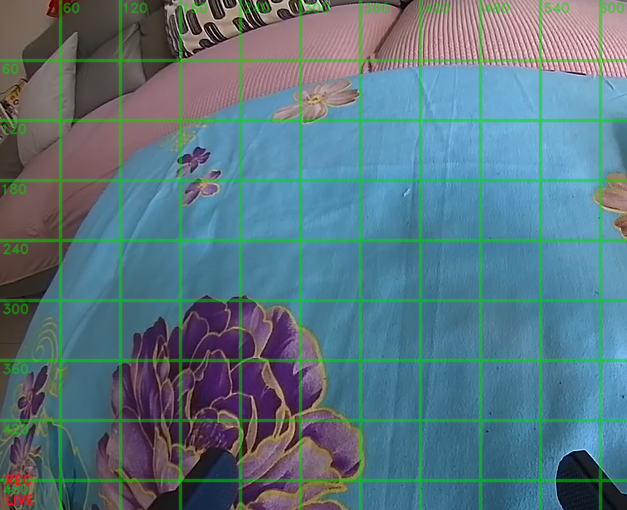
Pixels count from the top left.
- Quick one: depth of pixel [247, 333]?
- 8.3 inches
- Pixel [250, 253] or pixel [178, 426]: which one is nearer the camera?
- pixel [178, 426]
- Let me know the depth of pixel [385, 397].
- 6.3 inches
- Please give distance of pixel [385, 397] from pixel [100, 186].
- 27.1 inches
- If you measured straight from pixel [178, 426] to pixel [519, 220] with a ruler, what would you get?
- 8.9 inches
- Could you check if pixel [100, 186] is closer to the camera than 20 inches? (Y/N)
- N
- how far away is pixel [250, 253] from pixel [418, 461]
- 6.7 inches
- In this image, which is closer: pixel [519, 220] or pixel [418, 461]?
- pixel [418, 461]
